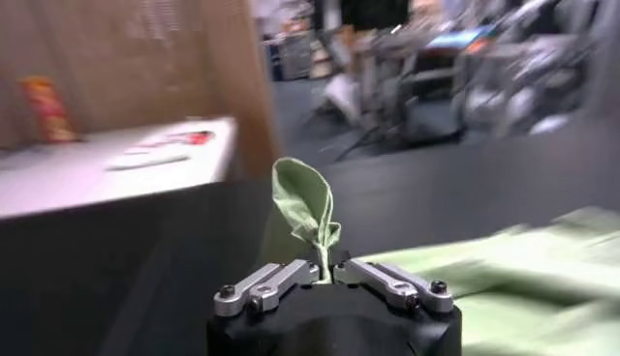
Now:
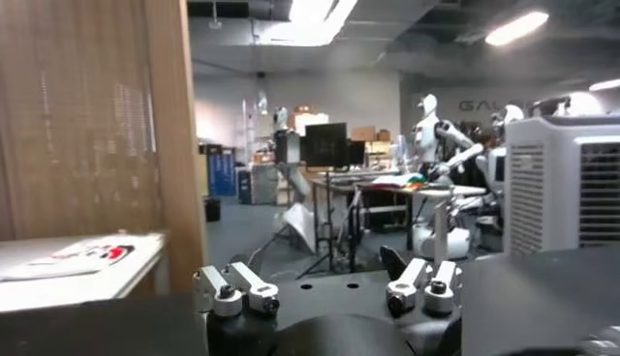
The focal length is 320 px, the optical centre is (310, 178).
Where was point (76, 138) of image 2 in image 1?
[118, 22]
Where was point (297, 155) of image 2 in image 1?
[339, 19]
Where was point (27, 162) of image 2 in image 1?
[80, 53]
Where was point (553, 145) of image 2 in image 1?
out of view
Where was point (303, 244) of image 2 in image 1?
[347, 118]
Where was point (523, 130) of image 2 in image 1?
out of view
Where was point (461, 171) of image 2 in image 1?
[535, 20]
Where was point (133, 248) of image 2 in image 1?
[210, 133]
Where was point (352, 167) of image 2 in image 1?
[396, 29]
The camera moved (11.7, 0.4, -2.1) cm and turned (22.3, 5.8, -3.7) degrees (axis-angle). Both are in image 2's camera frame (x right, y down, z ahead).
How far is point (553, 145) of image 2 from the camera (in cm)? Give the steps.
Match in image 1: out of view, so can't triangulate
Estimated depth: about 120.0 cm
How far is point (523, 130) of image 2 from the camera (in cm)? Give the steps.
Match in image 1: out of view, so can't triangulate
Estimated depth: about 137.5 cm
